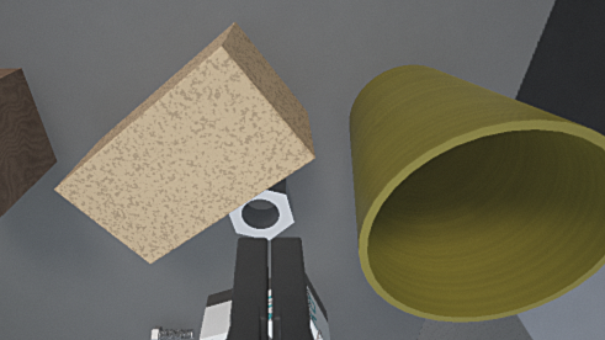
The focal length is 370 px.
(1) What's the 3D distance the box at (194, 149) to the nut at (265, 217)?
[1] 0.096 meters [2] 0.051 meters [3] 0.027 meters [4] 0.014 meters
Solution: [1]
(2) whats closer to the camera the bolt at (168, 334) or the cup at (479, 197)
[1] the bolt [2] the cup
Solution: [2]
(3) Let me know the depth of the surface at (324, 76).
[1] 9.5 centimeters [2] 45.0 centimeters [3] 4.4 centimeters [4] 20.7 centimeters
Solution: [4]
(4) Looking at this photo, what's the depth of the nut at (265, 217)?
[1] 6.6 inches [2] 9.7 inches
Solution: [2]
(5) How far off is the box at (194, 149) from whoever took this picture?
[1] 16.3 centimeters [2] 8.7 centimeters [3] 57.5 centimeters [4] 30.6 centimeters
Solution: [1]
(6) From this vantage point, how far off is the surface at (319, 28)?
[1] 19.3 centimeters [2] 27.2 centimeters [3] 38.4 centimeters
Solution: [1]
